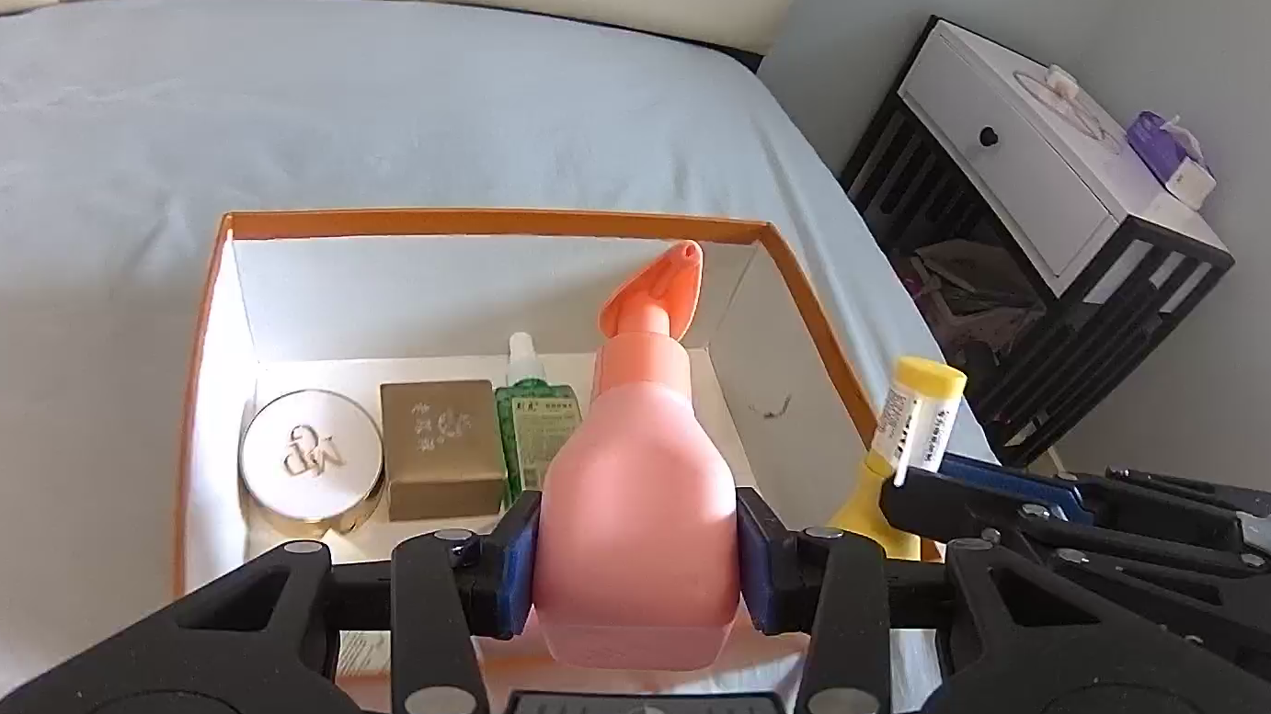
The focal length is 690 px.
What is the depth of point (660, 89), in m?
0.685
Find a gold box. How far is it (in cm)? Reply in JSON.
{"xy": [441, 447], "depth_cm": 30.7}
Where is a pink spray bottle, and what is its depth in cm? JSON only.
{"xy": [642, 501], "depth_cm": 12.2}
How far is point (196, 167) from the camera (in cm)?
42.5
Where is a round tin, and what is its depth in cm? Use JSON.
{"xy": [313, 457], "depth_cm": 29.8}
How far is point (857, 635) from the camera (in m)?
0.073
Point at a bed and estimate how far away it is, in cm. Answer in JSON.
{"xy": [90, 142], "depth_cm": 40.5}
